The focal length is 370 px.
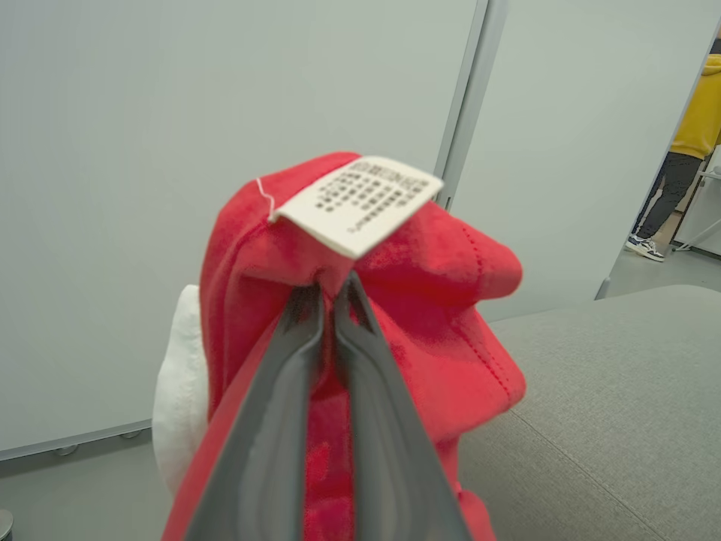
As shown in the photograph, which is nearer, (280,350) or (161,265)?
(280,350)

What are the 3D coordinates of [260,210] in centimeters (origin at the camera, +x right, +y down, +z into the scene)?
(-2.4, -1.5, 8.5)

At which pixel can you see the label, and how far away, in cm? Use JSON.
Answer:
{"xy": [361, 198], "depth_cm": 7.4}

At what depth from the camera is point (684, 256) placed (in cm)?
330.7

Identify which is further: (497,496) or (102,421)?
(102,421)

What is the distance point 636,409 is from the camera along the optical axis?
46.5 centimetres

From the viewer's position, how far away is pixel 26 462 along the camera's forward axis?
1.788 ft

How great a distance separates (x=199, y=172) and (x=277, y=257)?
1.539 feet

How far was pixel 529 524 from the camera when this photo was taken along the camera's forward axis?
0.413m

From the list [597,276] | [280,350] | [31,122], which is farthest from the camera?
[597,276]

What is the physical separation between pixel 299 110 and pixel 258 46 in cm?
10.0

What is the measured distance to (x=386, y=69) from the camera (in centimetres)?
57.7

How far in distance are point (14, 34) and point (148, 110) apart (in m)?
0.143

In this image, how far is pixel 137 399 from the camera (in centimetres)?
57.5

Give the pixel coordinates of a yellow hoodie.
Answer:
[707,128]

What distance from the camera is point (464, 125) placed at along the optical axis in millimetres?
733

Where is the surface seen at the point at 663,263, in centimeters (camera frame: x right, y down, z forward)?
(234.3, -5.8, 304.6)

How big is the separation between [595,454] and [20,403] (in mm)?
737

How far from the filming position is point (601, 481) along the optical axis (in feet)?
1.288
